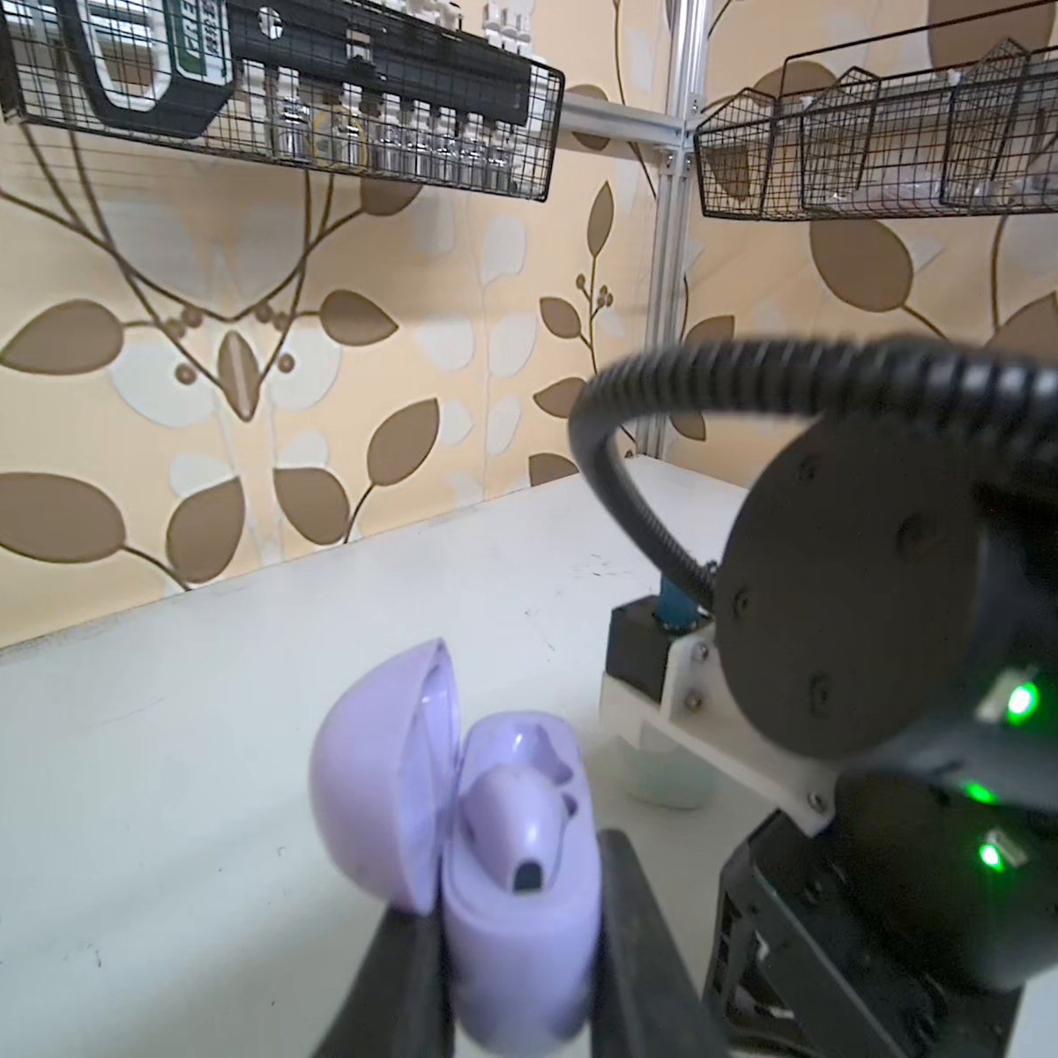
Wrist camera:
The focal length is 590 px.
1. Quick one: depth of the lid at (381,773), in cm? Digits only.
7.5
2. Tell me the width of the lid at (381,773) in the real world. In cm, please. Digits only.
2.0
3. What's the as-the-crow-flies distance from the lavender charging case at (451,828) to the lid at (381,773), in cm? Digits only.
1.3
